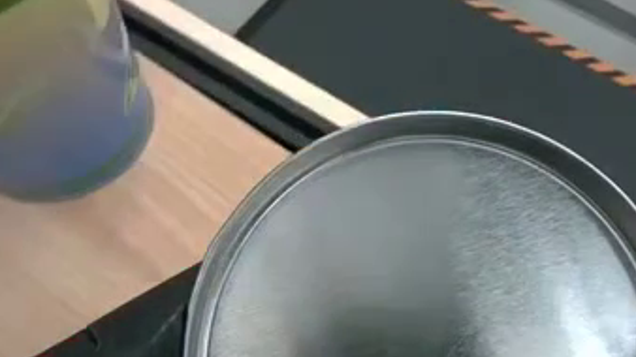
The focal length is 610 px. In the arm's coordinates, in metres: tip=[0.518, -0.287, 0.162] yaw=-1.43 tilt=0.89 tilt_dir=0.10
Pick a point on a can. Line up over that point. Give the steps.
Can: pixel (443, 324)
Going straight down, the gripper lands at: (447, 282)
Error right in the image ≈ -0.004 m
Error up in the image ≈ -0.014 m
Image right, in the arm's axes = (cos(yaw), sin(yaw)) = (cos(-1.43), sin(-1.43)) = (0.140, -0.990)
Image up, in the arm's axes = (-sin(yaw), cos(yaw)) = (0.990, 0.140)
Move = error right × image right + error up × image up = -0.004 × (0.140, -0.990) + (-0.014) × (0.990, 0.140) = (-0.014, 0.002) m
Target = tip + move = (0.518, -0.287) + (-0.014, 0.002) = (0.504, -0.285) m
Length of the move = √((-0.014)² + 0.002²) = 0.014 m
Lined up before moving (within 0.02 m)? 0.014 < 0.02, so yes
